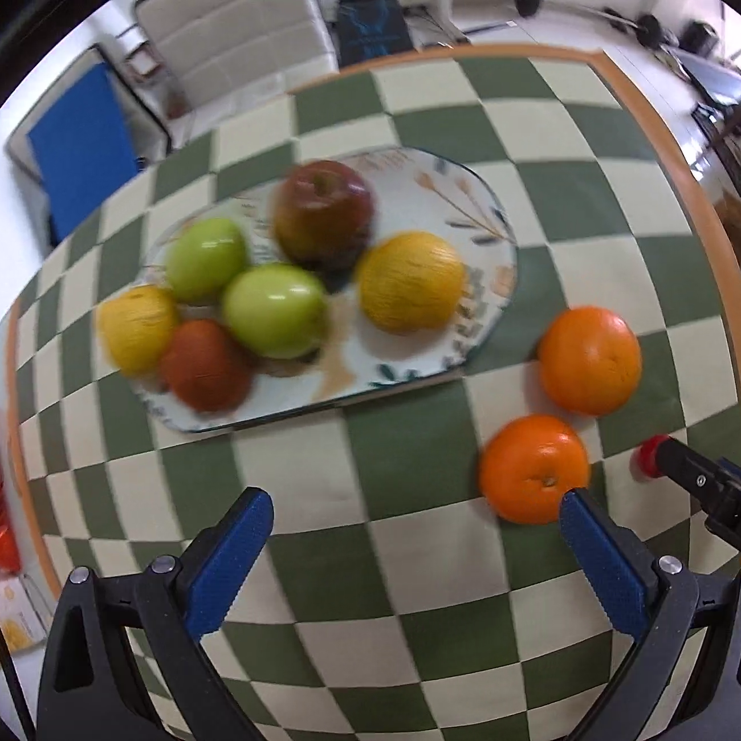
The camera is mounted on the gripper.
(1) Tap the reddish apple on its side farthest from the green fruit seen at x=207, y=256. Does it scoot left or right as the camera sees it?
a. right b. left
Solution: b
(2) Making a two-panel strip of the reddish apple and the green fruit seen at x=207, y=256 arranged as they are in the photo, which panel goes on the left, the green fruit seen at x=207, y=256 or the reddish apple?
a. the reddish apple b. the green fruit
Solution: b
